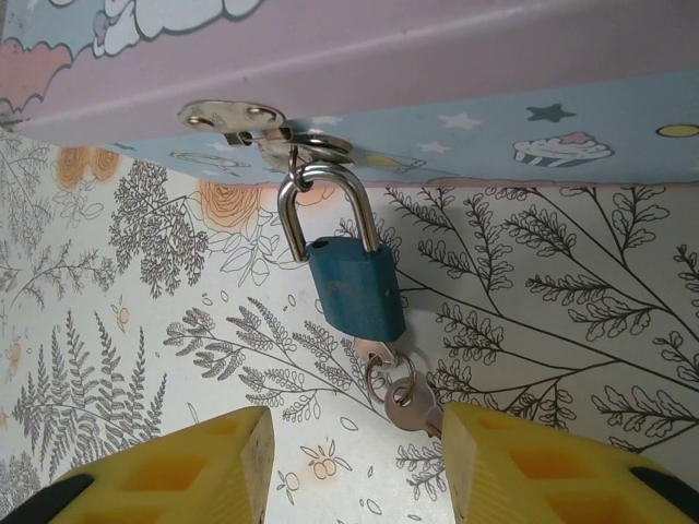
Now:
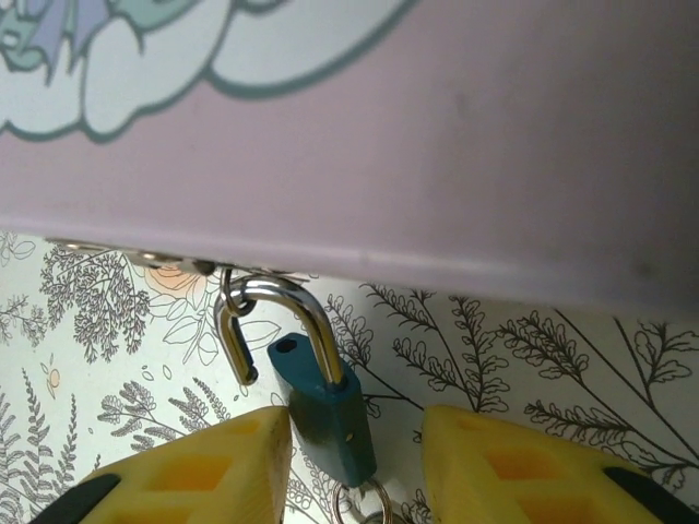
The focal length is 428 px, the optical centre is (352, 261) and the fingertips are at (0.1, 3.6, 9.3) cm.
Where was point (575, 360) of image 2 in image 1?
[565, 239]
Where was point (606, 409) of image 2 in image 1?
[590, 274]
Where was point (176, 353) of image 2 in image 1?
[232, 279]
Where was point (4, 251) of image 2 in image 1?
[75, 215]
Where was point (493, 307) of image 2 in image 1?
[499, 205]
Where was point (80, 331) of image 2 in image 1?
[146, 273]
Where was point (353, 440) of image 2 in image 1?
[389, 296]
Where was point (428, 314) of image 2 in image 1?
[447, 218]
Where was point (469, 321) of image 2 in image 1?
[480, 219]
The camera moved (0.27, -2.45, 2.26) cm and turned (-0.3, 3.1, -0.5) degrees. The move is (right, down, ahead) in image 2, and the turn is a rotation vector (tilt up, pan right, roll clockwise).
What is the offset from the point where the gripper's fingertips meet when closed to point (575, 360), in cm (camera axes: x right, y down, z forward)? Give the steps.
Same point in image 1: (565, 239)
Lens distortion: small
Without the rotation = (565, 239) rotated by (0.3, -3.1, 0.5) degrees = (537, 239)
Shift in y = 239 - 360 = -121 px
Pixels from centre = 239 - 261 = -22 px
Depth = (focal length × move down - pixels from centre × move ahead) / shift = (428 × (-2.45) - (-22) × 2.26) / (-121) = (-1048.6 - (-49.72)) / (-121) = -998.88 / (-121) = 8.3 cm
Right of the camera = (x - centre x) × depth / focal length = (575 - 352) × 8.3 / 428 = 4.3 cm
Down from the camera = (y - centre y) × depth / focal length = (360 - 261) × 8.3 / 428 = 1.9 cm
Offset = (right, down, depth) - fingertips = (4.3, 1.9, 8.3) - (0.1, 3.6, 9.3) = (4.2, -1.7, -1.0) cm
Between the fingers? no
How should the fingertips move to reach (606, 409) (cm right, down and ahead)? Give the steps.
Same point in image 1: (590, 274)
Lens distortion: small
Without the rotation = (590, 274) rotated by (0.3, -3.1, 0.5) degrees = (560, 273)
Shift in y = 273 - 409 = -136 px
Pixels from centre = 273 - 261 = 12 px
Depth = (focal length × move down - pixels from centre × move ahead) / shift = (428 × (-2.45) - 12 × 2.26) / (-136) = (-1048.6 - 27.12) / (-136) = -1075.72 / (-136) = 7.9 cm
Right of the camera = (x - centre x) × depth / focal length = (606 - 352) × 7.9 / 428 = 4.7 cm
Down from the camera = (y - centre y) × depth / focal length = (409 - 261) × 7.9 / 428 = 2.7 cm
Offset = (right, down, depth) - fingertips = (4.7, 2.7, 7.9) - (0.1, 3.6, 9.3) = (4.6, -0.9, -1.4) cm
Between the fingers? maybe
